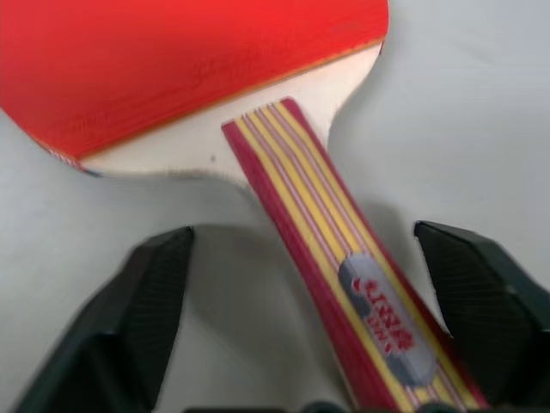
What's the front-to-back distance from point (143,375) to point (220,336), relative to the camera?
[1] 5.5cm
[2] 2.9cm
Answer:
2
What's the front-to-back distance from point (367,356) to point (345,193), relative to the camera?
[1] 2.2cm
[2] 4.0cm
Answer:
1
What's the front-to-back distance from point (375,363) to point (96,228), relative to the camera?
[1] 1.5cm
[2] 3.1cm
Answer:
2
